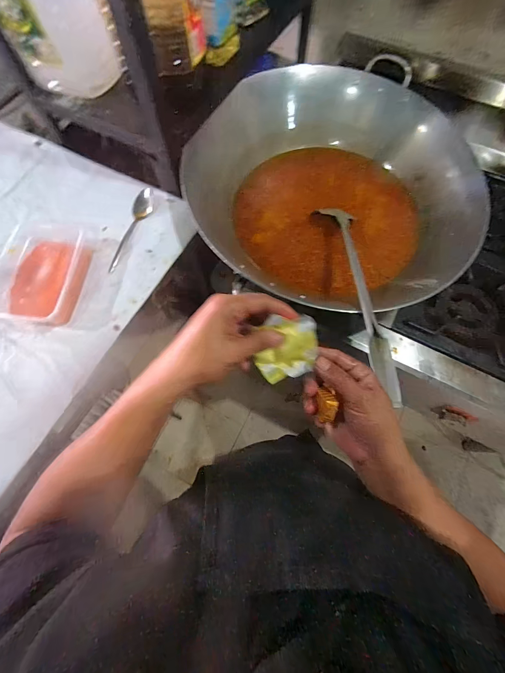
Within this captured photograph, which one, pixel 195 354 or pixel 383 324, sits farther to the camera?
pixel 383 324

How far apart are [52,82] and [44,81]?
0.44 inches

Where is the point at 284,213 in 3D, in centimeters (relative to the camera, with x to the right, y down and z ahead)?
(7.1, -27.6, 66.4)

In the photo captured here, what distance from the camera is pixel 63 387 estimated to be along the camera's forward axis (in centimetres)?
45.7

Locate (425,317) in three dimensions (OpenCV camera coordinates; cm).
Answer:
(36.6, -4.1, 62.8)

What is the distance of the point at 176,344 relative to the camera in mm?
262

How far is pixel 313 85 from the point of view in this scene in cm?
54.2

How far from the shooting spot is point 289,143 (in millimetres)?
606

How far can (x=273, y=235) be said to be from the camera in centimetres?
65.4

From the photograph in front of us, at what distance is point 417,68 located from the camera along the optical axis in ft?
2.45

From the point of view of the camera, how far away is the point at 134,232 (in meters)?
0.55

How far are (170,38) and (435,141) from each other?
554mm

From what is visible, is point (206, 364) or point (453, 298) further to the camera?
point (453, 298)

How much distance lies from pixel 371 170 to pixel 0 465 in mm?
903

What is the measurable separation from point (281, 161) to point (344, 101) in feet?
0.57

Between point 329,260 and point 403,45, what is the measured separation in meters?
0.62

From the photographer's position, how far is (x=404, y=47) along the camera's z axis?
0.74 meters

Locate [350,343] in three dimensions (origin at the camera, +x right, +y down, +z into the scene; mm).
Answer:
(206, 15, 626)

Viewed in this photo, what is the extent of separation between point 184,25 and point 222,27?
138 millimetres

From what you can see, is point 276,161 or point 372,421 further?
point 276,161

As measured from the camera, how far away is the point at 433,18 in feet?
2.22

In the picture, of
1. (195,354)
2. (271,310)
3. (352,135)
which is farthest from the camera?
(352,135)

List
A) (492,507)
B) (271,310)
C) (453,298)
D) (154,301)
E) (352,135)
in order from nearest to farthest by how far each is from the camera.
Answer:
(271,310), (154,301), (352,135), (453,298), (492,507)
